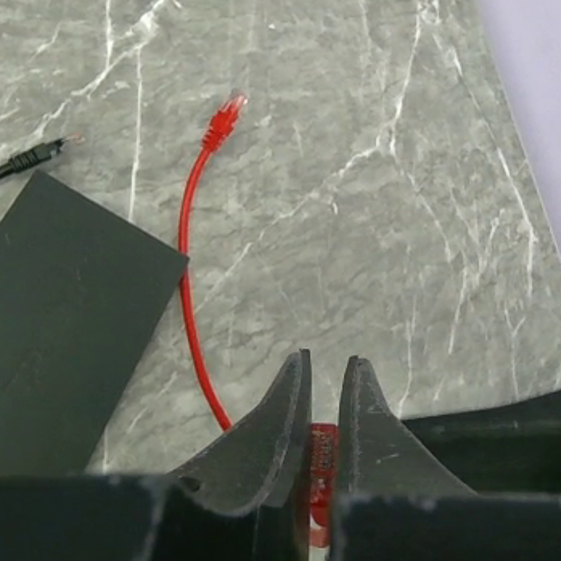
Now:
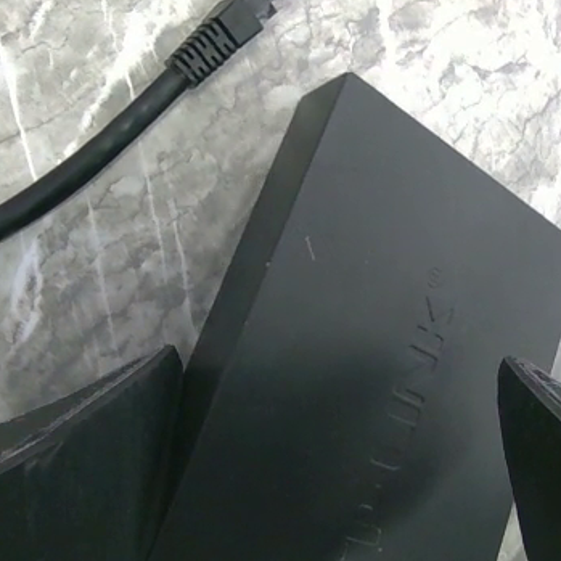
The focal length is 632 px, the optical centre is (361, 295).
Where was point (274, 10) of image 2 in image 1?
[59, 151]
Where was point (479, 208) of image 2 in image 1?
[134, 249]
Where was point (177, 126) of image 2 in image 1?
[7, 188]
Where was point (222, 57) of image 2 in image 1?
[30, 164]
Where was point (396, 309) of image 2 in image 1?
[71, 275]
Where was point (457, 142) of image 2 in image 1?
[162, 235]
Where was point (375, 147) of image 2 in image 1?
[83, 208]
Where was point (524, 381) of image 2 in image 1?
on the gripper
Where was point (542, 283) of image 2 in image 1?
[165, 294]
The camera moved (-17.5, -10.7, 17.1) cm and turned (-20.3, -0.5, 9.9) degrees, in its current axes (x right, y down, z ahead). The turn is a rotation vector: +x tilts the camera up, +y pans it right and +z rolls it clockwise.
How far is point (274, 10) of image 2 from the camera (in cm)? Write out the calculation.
Same point in image 1: (59, 151)
Lens distortion: small
Without the rotation = (59, 151) rotated by (20.3, 0.5, -9.9) degrees = (-21, -48)
Shift in x = -21 − 274 = -295 px
Pixels from centre = -21 − 361 = -382 px
Depth = (focal length × move right − pixels from centre × move ahead) ÷ shift = (632 × (-17.5) − (-382) × 17.1) ÷ (-295) = (-11060 − (-6532.2)) ÷ (-295) = -4527.8 ÷ (-295) = 15.3 cm
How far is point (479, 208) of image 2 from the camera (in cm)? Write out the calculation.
Same point in image 1: (134, 249)
Lens distortion: small
Without the rotation = (134, 249) rotated by (20.3, 0.5, -9.9) degrees = (96, 54)
Shift in x = 96 − 479 = -383 px
Pixels from centre = 96 − 361 = -265 px
Depth = (focal length × move right − pixels from centre × move ahead) ÷ shift = (632 × (-17.5) − (-265) × 17.1) ÷ (-383) = (-11060 − (-4531.5)) ÷ (-383) = -6528.5 ÷ (-383) = 17.0 cm
